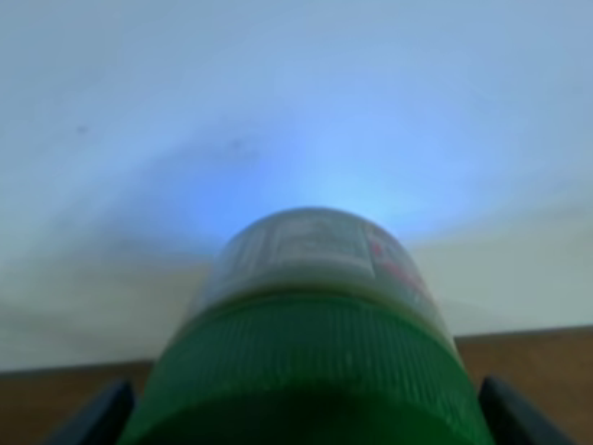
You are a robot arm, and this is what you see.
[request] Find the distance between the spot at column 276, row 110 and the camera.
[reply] 20.0 centimeters.
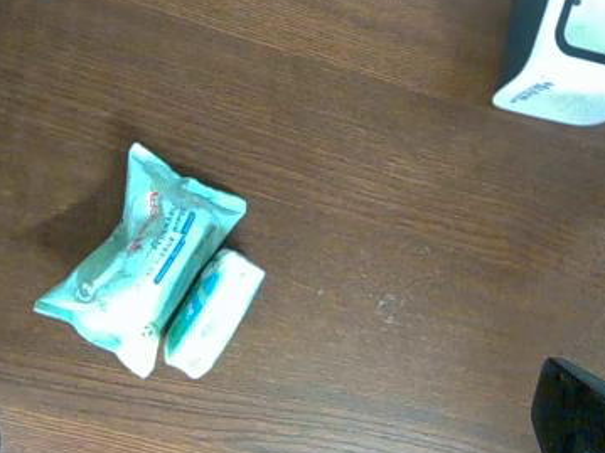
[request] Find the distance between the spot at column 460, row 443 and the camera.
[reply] 40.5 centimeters.
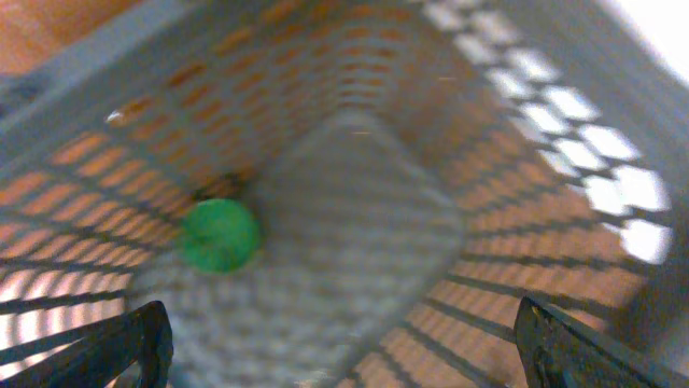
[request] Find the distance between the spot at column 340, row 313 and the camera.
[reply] 38.5 centimeters.
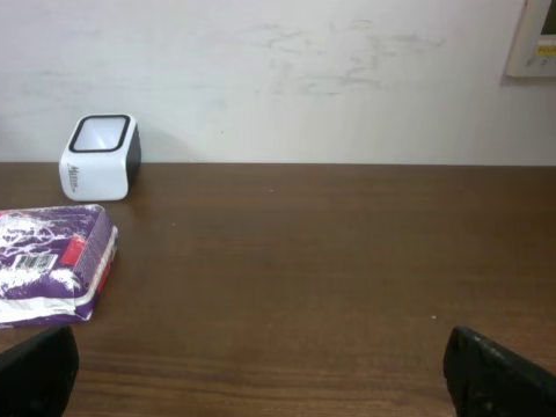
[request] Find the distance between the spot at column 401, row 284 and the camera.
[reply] 37.3 centimeters.
